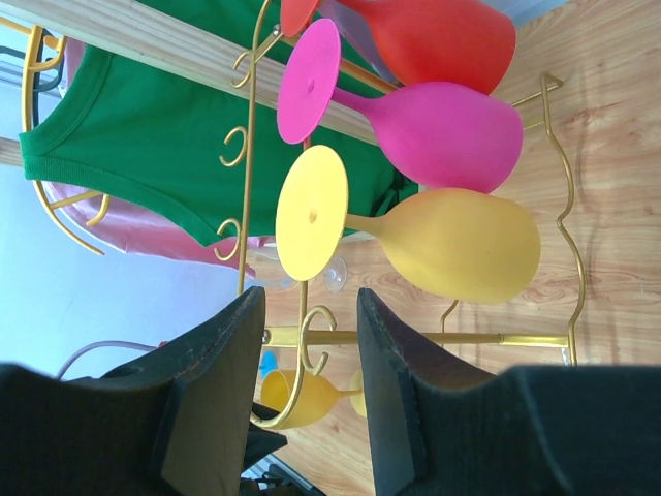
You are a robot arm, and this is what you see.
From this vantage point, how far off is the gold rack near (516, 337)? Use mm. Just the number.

424

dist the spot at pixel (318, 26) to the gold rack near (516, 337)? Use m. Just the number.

0.359

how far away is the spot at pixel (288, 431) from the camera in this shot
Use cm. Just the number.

82.4

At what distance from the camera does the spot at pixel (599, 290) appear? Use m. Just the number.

0.399

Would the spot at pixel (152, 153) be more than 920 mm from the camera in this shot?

no

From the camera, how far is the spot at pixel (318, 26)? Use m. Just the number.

0.242

